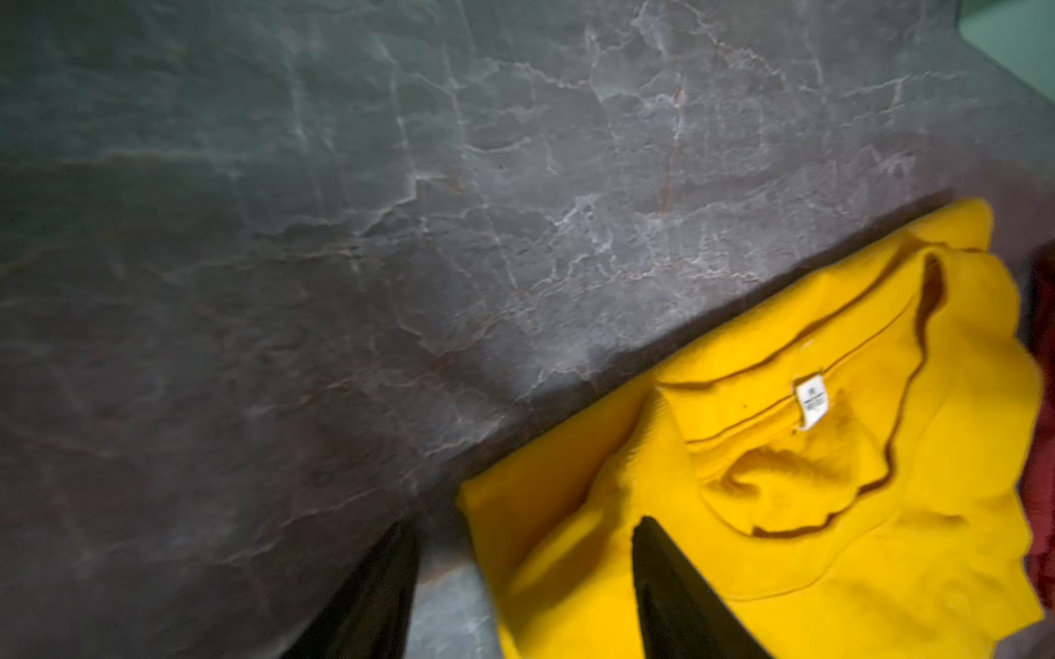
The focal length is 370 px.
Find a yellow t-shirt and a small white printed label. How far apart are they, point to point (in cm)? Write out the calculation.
Yellow t-shirt: pixel (851, 529), depth ≈ 15.2 cm
Small white printed label: pixel (811, 392), depth ≈ 13.9 cm
Gap across the image ≈ 6.2 cm
Depth gap = 15.2 − 13.9 = 1.3 cm
Distance = √(gap across the image² + depth gap²) = √(6.2² + 1.3²) = 6.3 cm
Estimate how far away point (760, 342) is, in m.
0.129
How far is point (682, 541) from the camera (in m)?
0.109
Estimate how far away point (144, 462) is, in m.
0.077
